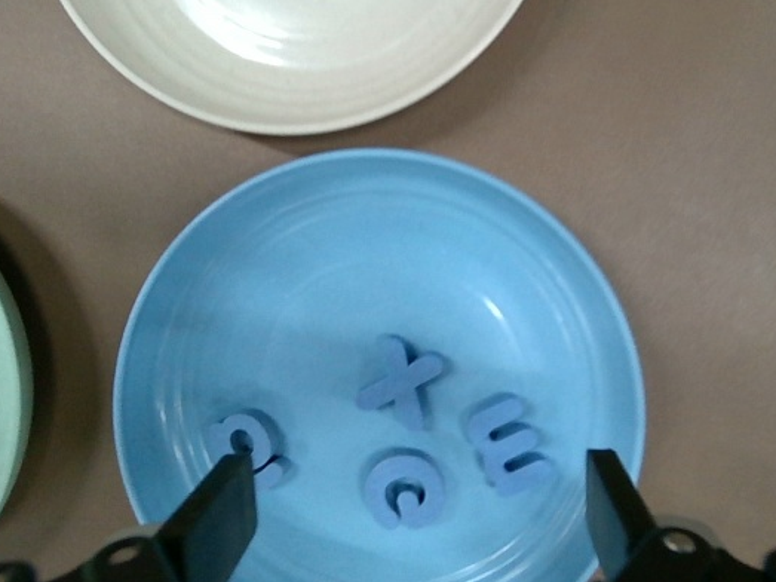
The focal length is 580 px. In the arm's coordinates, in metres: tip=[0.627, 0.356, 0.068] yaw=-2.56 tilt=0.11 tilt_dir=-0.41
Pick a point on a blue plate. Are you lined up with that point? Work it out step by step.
Blue plate: pixel (269, 309)
Going straight down, the gripper lands at: (439, 398)
Error right in the picture ≈ -0.067 m
Error up in the picture ≈ 0.036 m
Picture right, in the arm's axes = (cos(yaw), sin(yaw)) = (cos(-2.56), sin(-2.56)) = (-0.836, -0.549)
Picture up, in the arm's axes = (-sin(yaw), cos(yaw)) = (0.549, -0.836)
Move = error right · picture right + error up · picture up = -0.067 · (-0.836, -0.549) + 0.036 · (0.549, -0.836) = (0.076, 0.007) m
Goal = tip + move = (0.627, 0.356) + (0.076, 0.007) = (0.703, 0.363) m
Distance to move = √(0.076² + 0.007²) = 0.076 m
Lined up (within 0.02 m)? 0.076 ≥ 0.02, so no
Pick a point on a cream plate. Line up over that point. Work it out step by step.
Cream plate: pixel (269, 12)
Going straight down, the gripper lands at: (439, 398)
Error right in the picture ≈ -0.065 m
Error up in the picture ≈ 0.153 m
Picture right, in the arm's axes = (cos(yaw), sin(yaw)) = (cos(-2.56), sin(-2.56)) = (-0.836, -0.549)
Picture up, in the arm's axes = (-sin(yaw), cos(yaw)) = (0.549, -0.836)
Move = error right · picture right + error up · picture up = -0.065 · (-0.836, -0.549) + 0.153 · (0.549, -0.836) = (0.138, -0.092) m
Goal = tip + move = (0.627, 0.356) + (0.138, -0.092) = (0.765, 0.264) m
Distance to move = √(0.138² + (-0.092)²) = 0.166 m
Lined up to begin with (within 0.02 m)? 0.166 ≥ 0.02, so no
